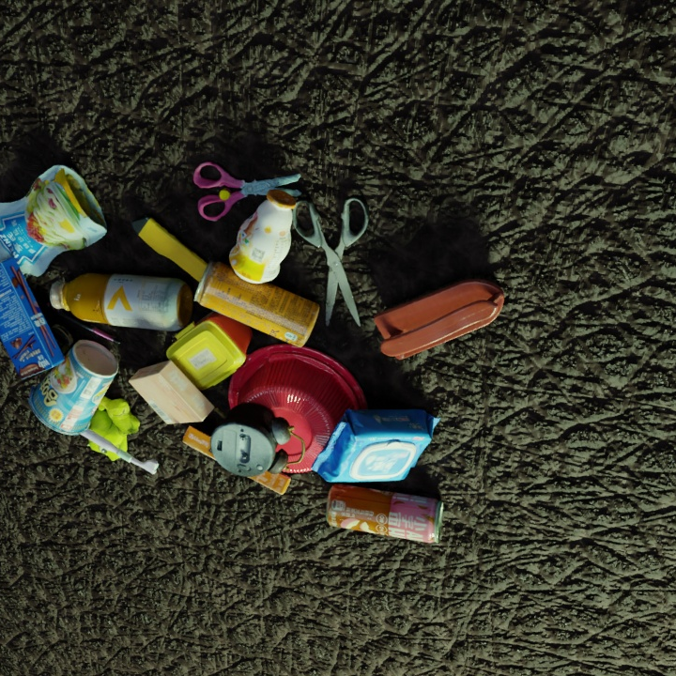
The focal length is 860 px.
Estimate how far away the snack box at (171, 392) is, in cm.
113.7
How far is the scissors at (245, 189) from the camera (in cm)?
100.7
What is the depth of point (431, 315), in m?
0.941
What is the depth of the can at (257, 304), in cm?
104.5
